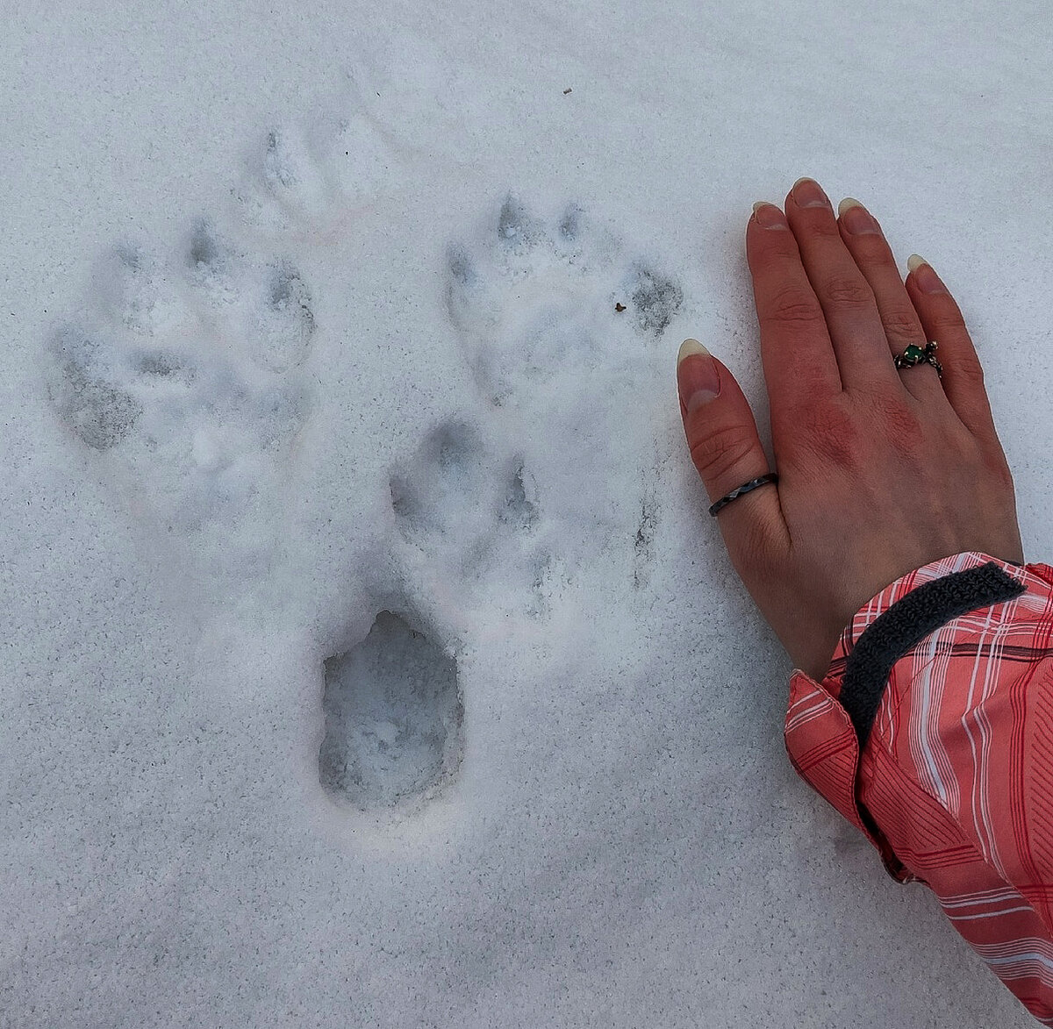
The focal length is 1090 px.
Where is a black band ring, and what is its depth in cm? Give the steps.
Pixel: (742, 490)
Endpoints: (710, 510), (776, 473)
Apparent size = √((776 − 710)² + (510 − 473)²) = 76 px
Actual size ≈ 2.3 cm
Depth = focal length × actual size / apparent size = 1090 × 2.3 / 76 = 33.0 cm
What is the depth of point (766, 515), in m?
0.331
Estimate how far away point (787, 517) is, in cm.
33.2
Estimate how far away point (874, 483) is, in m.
0.333
